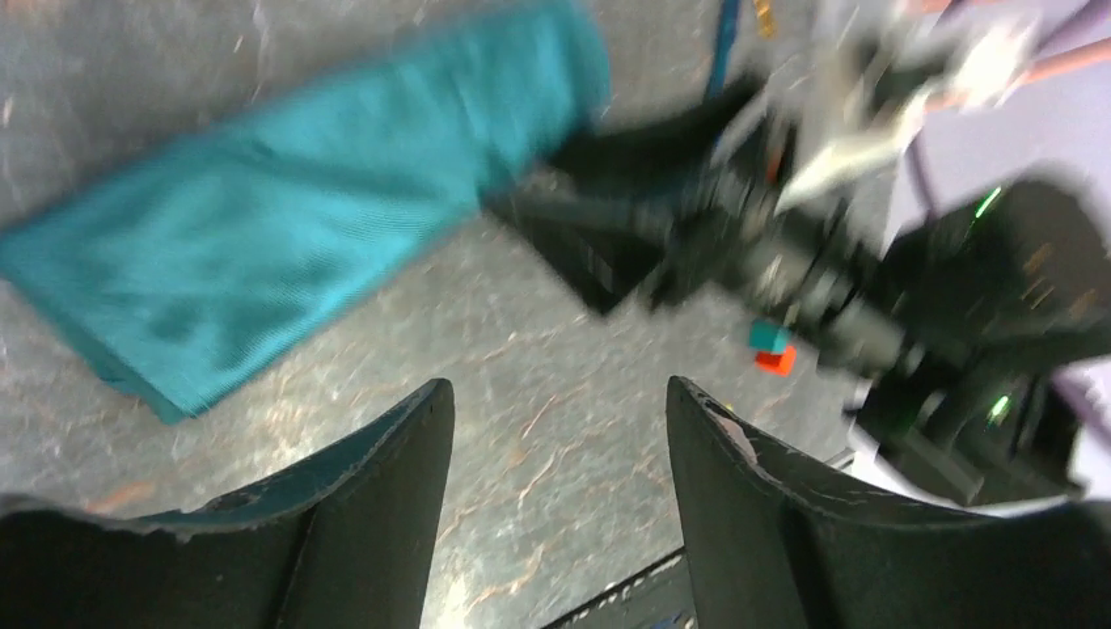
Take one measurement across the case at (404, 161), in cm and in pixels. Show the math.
Physical size ~ 28.3 cm
Opposite edges: (67, 340), (607, 55)
Size in the image = sqrt((607 - 67)**2 + (340 - 55)**2) = 611 px
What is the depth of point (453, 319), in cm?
29.5
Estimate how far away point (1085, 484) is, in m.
0.26
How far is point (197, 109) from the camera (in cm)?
20.1
